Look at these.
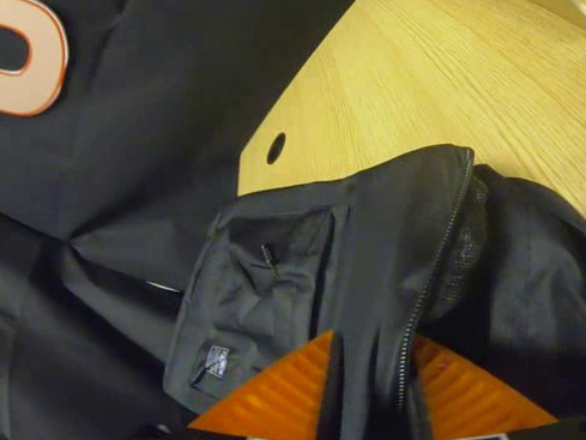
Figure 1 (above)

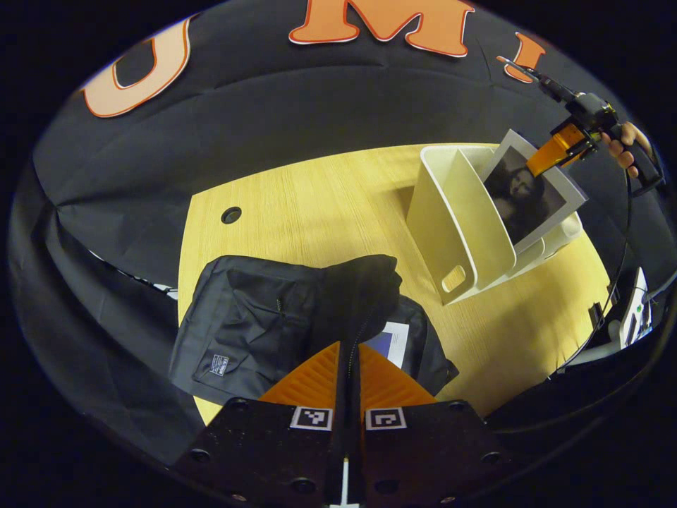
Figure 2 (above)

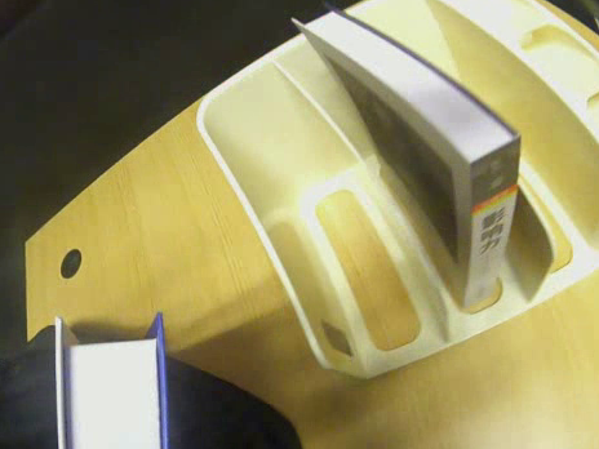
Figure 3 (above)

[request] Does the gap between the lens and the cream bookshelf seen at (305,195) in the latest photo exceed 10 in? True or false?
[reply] True
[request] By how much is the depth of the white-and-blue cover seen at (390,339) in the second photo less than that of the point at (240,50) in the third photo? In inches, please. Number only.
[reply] 9
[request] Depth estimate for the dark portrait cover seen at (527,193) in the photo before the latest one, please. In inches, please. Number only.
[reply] 10
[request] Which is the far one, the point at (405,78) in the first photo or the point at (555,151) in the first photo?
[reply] point at (405,78) in the first photo
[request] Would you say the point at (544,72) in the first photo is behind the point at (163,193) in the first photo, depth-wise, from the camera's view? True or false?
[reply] False
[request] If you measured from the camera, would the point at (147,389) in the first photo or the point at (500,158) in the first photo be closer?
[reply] point at (500,158) in the first photo
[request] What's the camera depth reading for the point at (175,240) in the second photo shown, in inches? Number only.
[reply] 27
